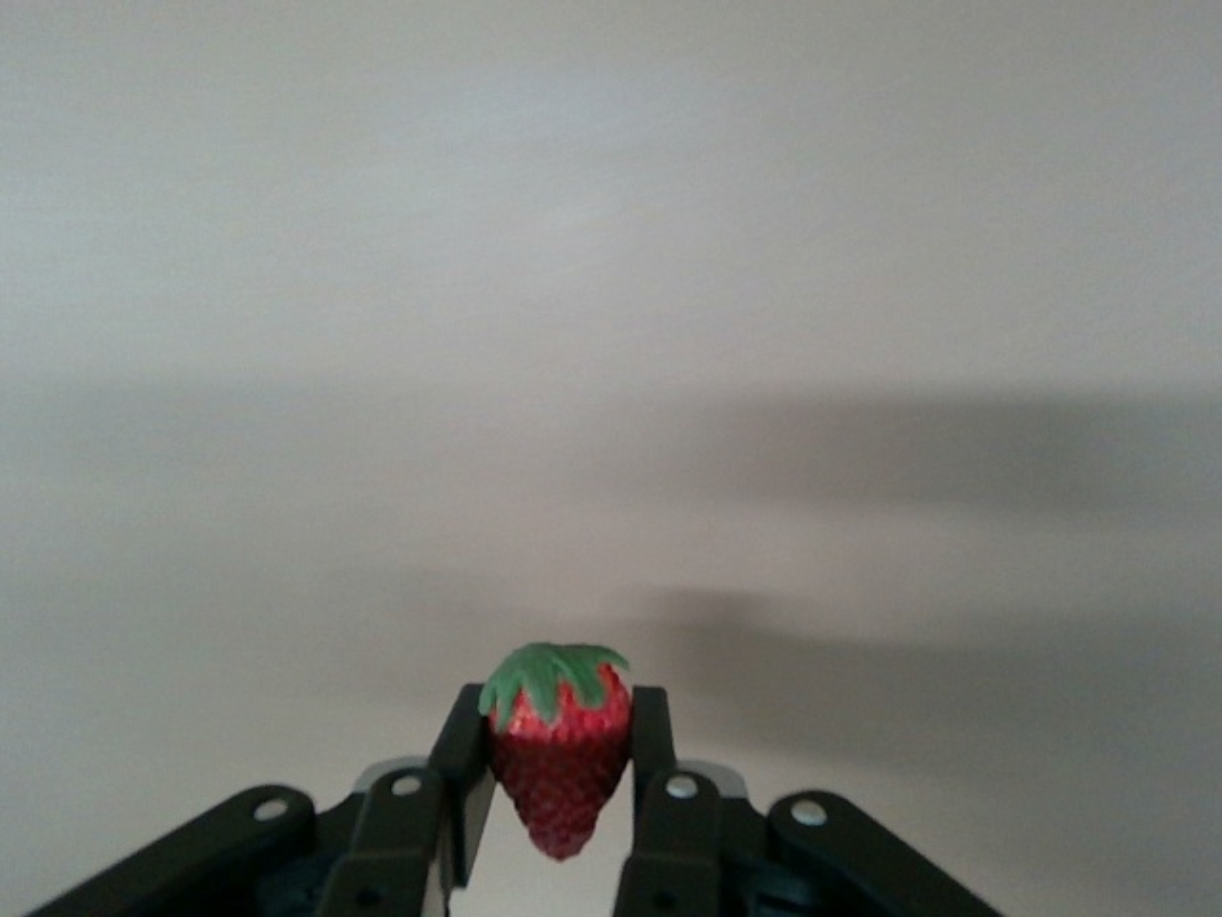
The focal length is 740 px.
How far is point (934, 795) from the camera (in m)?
0.21
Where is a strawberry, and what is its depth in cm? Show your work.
Pixel: (554, 702)
Edges: (555, 644), (555, 858)
Span in the image = 858 - 644 = 214 px
Actual span ~ 3.9 cm
Depth = focal length * actual span / span in the image = 740 * 3.9 / 214 = 13.5 cm
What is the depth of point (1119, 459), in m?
0.18
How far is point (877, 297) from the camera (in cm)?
18.7
